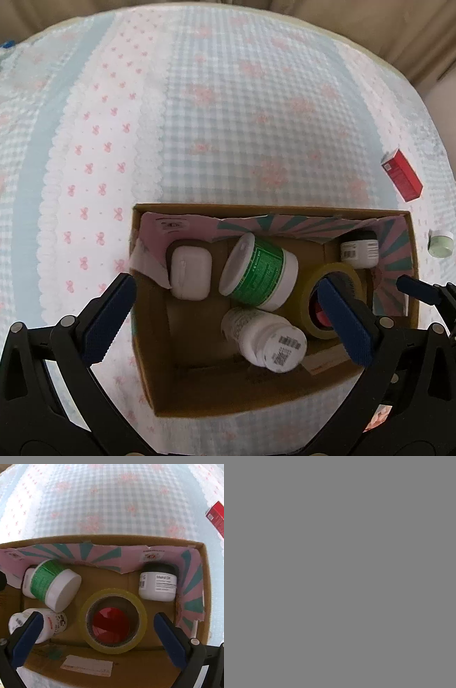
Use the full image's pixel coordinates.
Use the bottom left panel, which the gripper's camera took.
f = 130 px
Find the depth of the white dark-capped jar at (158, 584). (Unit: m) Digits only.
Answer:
0.157
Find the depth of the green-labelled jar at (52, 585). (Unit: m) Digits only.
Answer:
0.157
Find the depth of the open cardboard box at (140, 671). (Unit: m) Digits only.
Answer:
0.128
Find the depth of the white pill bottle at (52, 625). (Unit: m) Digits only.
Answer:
0.153
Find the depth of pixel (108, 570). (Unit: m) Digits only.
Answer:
0.213
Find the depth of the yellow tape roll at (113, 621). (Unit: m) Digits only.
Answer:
0.163
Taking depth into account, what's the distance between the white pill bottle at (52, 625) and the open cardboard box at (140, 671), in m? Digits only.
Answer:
0.129
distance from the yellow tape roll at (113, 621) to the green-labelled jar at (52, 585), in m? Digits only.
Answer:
0.092
